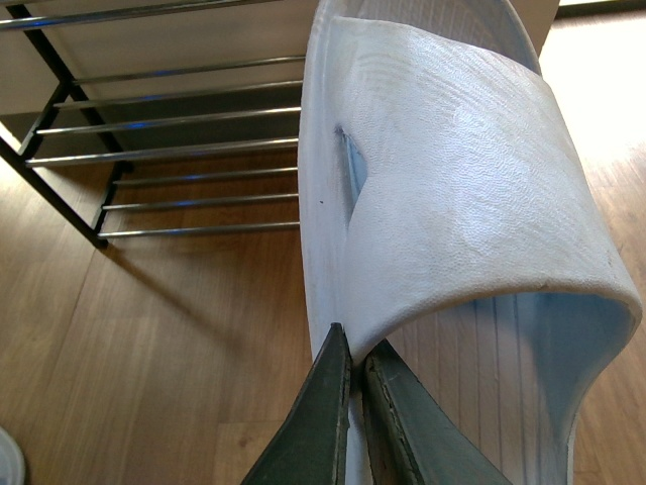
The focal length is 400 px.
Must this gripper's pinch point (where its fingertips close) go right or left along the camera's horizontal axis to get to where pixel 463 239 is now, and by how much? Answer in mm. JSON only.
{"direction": "right", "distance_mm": 20}

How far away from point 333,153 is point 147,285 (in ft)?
1.87

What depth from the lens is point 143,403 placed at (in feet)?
1.68

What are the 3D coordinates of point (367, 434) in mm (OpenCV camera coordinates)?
(9, 39, 83)

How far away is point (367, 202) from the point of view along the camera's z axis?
9.6 centimetres

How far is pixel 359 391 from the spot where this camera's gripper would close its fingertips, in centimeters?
1.6

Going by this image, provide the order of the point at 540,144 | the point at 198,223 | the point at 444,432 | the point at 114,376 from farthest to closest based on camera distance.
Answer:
the point at 198,223, the point at 114,376, the point at 540,144, the point at 444,432

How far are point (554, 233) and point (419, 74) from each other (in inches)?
2.20

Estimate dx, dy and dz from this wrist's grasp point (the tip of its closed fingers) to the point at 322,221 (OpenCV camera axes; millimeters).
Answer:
(-8, -30, 15)

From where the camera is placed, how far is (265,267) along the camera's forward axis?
613 mm

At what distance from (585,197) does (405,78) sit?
56 millimetres

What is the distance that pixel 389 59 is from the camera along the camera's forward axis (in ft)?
0.38

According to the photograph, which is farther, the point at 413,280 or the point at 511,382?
the point at 511,382

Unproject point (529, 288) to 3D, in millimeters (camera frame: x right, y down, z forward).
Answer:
(40, 8, 78)

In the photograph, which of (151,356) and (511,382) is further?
(151,356)

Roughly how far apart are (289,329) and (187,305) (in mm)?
158

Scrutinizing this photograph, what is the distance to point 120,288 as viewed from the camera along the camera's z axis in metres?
0.61

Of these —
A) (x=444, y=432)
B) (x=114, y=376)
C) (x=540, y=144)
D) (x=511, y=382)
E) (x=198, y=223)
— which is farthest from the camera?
(x=198, y=223)

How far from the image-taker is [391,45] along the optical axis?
11.8 cm

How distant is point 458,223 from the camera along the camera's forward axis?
0.08 meters

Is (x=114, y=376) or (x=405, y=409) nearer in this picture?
(x=405, y=409)

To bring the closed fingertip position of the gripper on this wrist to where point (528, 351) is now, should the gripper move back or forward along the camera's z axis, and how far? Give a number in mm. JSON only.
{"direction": "forward", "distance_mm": 35}

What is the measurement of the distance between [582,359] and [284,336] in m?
0.46

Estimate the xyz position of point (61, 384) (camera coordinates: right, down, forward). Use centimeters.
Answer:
(-35.3, 18.5, 53.6)

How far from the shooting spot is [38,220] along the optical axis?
70.7 centimetres

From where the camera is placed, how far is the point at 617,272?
0.283 ft
